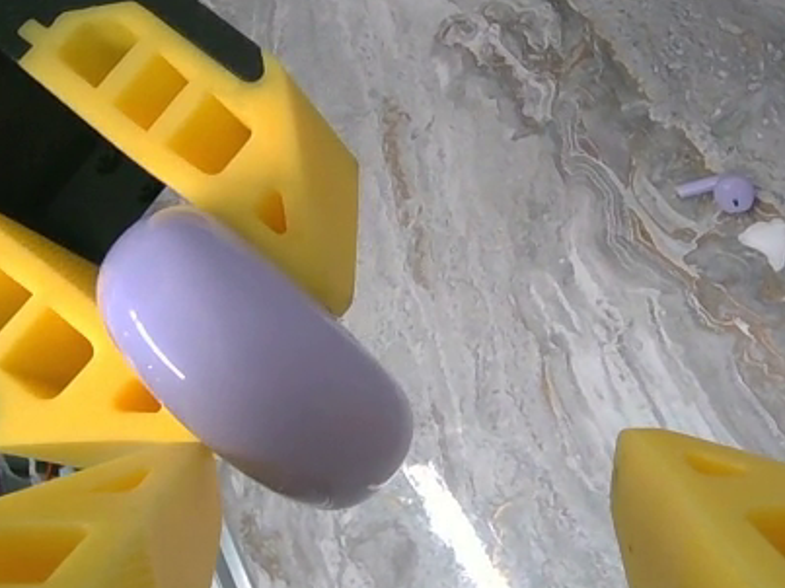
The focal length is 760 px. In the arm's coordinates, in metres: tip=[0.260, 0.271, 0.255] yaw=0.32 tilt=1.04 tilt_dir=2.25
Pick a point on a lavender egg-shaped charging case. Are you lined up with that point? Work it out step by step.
Lavender egg-shaped charging case: at (236, 351)
Going straight down, the gripper lands at: (755, 547)
Gap right in the picture ≈ -0.013 m
Gap up in the picture ≈ 0.013 m
Picture right, in the arm's axes = (cos(yaw), sin(yaw)) = (cos(0.32), sin(0.32)) = (0.949, 0.315)
Picture up, in the arm's axes = (-sin(yaw), cos(yaw)) = (-0.315, 0.949)
Move = gap right × picture right + gap up × picture up = -0.013 × (0.949, 0.315) + 0.013 × (-0.315, 0.949) = (-0.016, 0.008) m
Target = tip + move = (0.260, 0.271) + (-0.016, 0.008) = (0.244, 0.279) m
Distance to move = √((-0.016)² + 0.008²) = 0.018 m
Lined up (within 0.02 m)? 0.018 < 0.02, so yes
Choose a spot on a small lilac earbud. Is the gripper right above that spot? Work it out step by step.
Small lilac earbud: at (735, 191)
Going straight down, the gripper lands at: (755, 547)
Gap right in the picture ≈ 0.023 m (measured parallel to the ground, though from here the point appears left of the landing spot)
Gap up in the picture ≈ 0.133 m
Picture right, in the arm's axes = (cos(yaw), sin(yaw)) = (cos(0.32), sin(0.32)) = (0.949, 0.315)
Picture up, in the arm's axes = (-sin(yaw), cos(yaw)) = (-0.315, 0.949)
Move = gap right × picture right + gap up × picture up = 0.023 × (0.949, 0.315) + 0.133 × (-0.315, 0.949) = (-0.020, 0.133) m
Target = tip + move = (0.260, 0.271) + (-0.020, 0.133) = (0.240, 0.404) m
Distance to move = √((-0.020)² + 0.133²) = 0.134 m
Lined up (within 0.02 m)? 0.134 ≥ 0.02, so no
